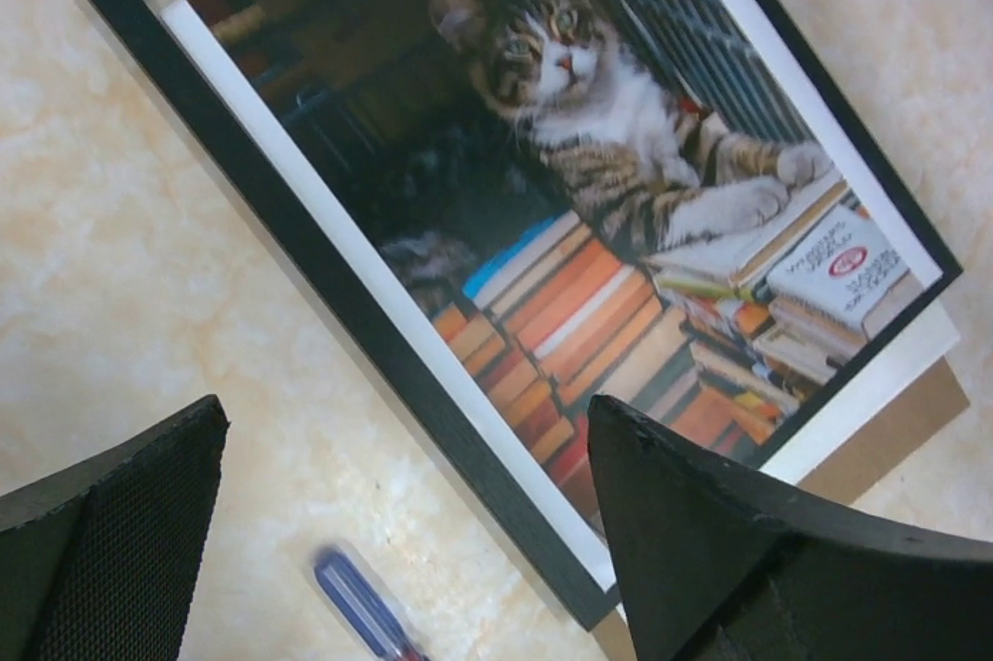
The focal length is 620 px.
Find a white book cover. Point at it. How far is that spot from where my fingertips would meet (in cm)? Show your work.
Where the fingertips would meet: at (407, 413), depth ≈ 14.9 cm
White book cover: at (840, 271), depth ≈ 39.6 cm
Ahead = object depth − fingertip depth = 39.6 − 14.9 = 24.7 cm
Right of the fingertips ≈ 28.1 cm
Down from the fingertips ≈ -5.9 cm
Total distance = √(ahead² + right² + down²) = √(24.7² + 28.1² + (-5.9)²) = 37.9 cm
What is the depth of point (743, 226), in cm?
38.7
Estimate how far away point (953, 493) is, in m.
0.410
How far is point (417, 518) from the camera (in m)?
0.342
